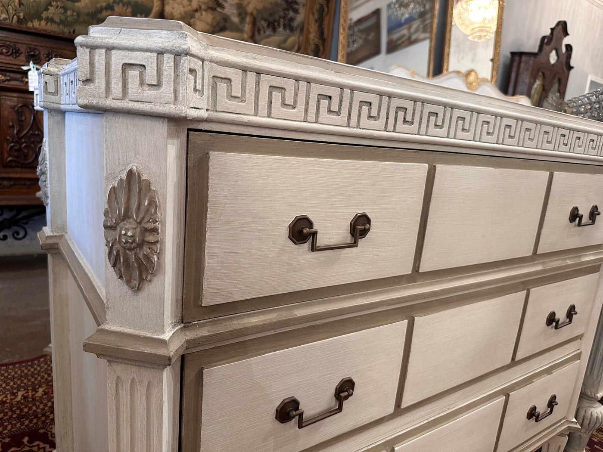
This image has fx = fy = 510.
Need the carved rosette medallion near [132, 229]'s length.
Tip to tip, the carved rosette medallion near [132, 229] measures about 13.0 centimetres.
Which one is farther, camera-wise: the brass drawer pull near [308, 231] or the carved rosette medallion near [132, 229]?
Between the brass drawer pull near [308, 231] and the carved rosette medallion near [132, 229], the more distant from the lens is the brass drawer pull.
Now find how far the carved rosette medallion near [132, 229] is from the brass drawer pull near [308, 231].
The direct distance between the brass drawer pull near [308, 231] and the carved rosette medallion near [132, 229] works out to 21.4 centimetres.
